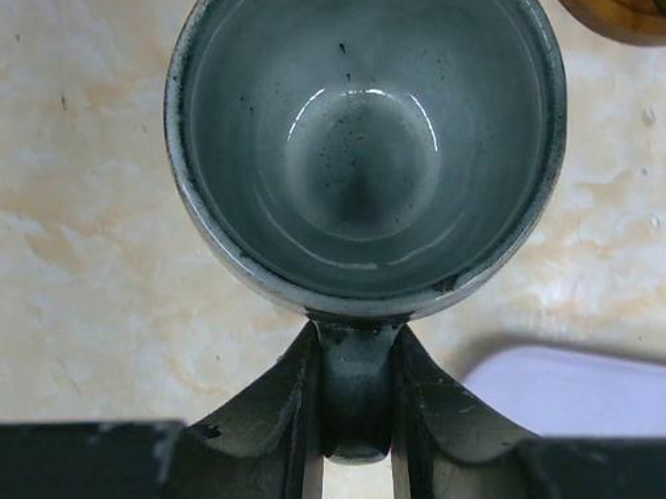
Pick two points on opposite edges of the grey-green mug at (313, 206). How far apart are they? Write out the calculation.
True span ≈ 7.2 cm
Edge pixels: (187, 206), (544, 206)
Apparent span = 544 - 187 = 357 px
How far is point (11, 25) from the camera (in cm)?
22.6
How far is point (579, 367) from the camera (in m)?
0.24
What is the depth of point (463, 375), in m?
0.24
